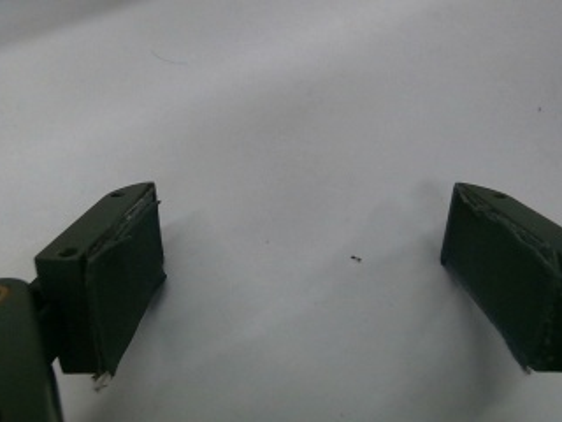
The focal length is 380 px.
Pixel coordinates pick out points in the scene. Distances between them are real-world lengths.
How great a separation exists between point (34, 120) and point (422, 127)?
0.127m

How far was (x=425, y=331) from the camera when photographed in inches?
3.78

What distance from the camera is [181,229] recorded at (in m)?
0.106

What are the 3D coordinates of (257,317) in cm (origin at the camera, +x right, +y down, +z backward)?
(-0.6, 2.7, -9.6)

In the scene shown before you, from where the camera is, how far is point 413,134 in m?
0.123

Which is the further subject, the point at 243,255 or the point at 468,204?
the point at 243,255

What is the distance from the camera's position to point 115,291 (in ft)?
0.222

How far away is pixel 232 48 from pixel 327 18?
0.040 meters

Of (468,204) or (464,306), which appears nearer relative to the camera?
(468,204)

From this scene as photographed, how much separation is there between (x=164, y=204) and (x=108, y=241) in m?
0.044

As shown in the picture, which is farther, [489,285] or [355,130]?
[355,130]

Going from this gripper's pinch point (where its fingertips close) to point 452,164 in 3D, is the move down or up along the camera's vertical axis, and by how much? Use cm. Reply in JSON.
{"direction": "up", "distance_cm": 2.1}

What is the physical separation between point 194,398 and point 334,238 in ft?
0.176

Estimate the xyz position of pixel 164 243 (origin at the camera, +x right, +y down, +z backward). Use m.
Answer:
(-0.032, 0.009, -0.105)

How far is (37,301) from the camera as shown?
0.202 ft

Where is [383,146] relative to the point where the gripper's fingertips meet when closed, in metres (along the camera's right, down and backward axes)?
(0.023, -0.027, -0.008)

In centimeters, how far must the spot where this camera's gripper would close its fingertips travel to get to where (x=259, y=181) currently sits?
2.2

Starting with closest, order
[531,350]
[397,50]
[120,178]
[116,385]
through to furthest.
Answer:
[531,350] < [116,385] < [120,178] < [397,50]

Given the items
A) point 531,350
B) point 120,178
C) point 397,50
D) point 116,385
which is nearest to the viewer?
point 531,350

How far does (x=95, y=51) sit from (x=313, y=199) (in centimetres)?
9.7

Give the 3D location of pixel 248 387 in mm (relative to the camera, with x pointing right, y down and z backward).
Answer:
(-8, 41, -89)

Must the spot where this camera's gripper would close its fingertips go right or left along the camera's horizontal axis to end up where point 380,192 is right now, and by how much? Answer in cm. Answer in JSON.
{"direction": "right", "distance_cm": 2.0}

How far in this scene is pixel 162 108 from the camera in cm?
12.6

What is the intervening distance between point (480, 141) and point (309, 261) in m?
0.070

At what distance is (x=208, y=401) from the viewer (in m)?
0.087

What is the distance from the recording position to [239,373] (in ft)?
0.296

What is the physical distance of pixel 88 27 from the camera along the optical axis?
142 millimetres
